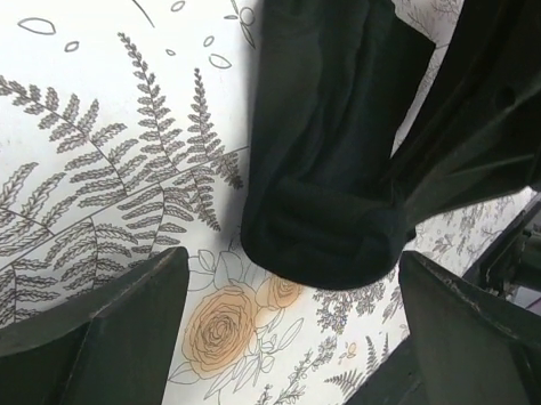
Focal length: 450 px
camera range to pixel column 353, row 374 (mm):
284
depth of pixel column 268, row 390 (mm):
224
depth at pixel column 151, row 253 (mm):
158
measured distance pixel column 268, row 390 to pixel column 91, row 325 (mm):
159
viewer distance to pixel column 354, row 17 (mm):
190
